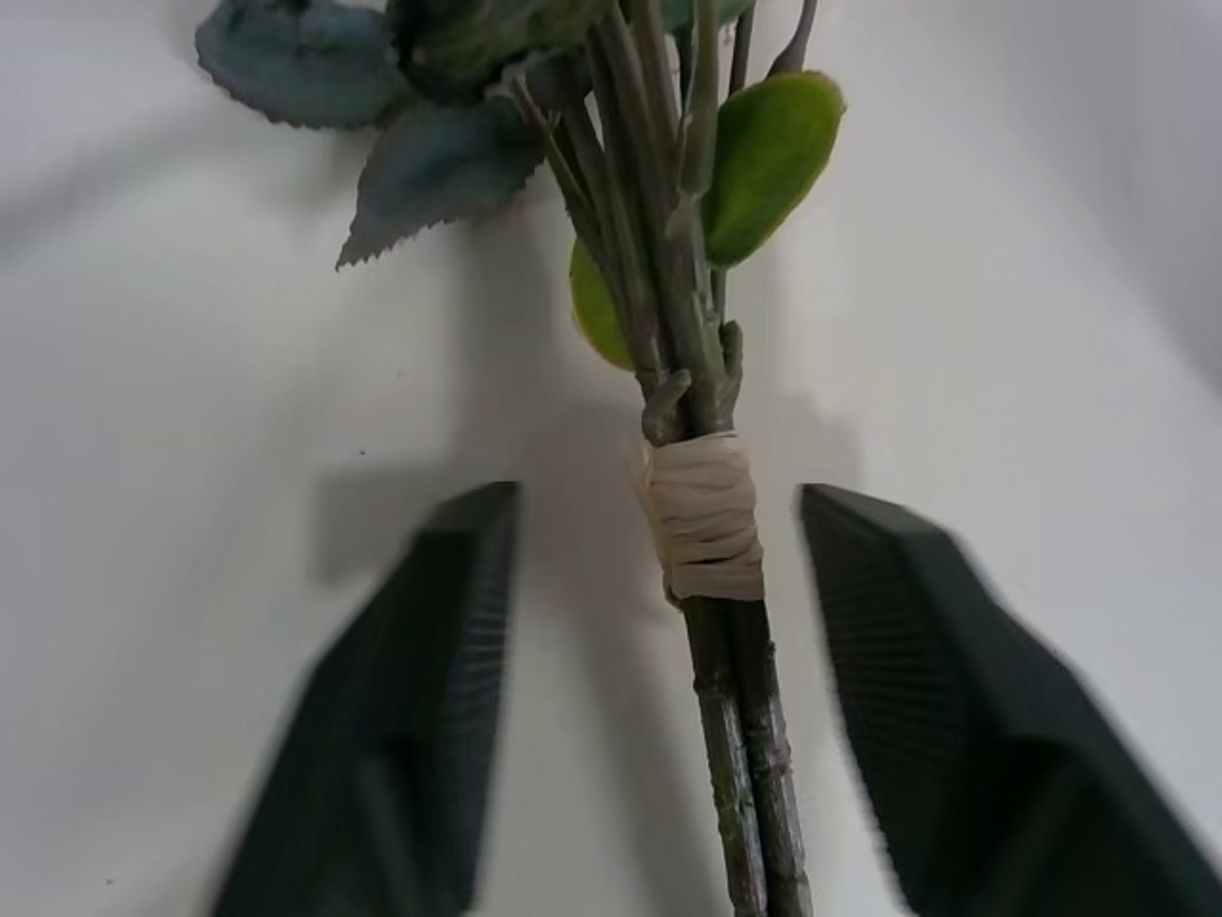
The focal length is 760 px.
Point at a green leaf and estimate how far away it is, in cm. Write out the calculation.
Pixel: (778, 128)
Edge pixels: (733, 264), (794, 73)
Apparent size = √((794 - 733)² + (264 - 73)²) = 201 px
Actual size ≈ 2.5 cm
Depth = focal length × actual size / apparent size = 760 × 2.5 / 201 = 9.5 cm
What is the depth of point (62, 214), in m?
0.110
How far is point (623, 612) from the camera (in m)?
0.113
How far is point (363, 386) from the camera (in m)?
0.115
